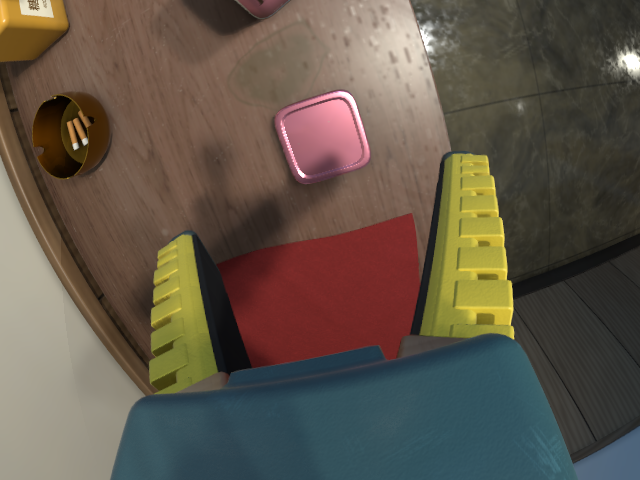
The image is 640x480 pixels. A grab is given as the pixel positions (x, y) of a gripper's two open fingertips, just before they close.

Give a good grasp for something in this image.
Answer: [[278, 150], [369, 122]]

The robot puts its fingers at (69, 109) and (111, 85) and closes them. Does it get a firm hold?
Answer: Yes

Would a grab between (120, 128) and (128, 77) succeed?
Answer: No

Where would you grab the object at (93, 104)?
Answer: [[88, 123], [117, 100]]

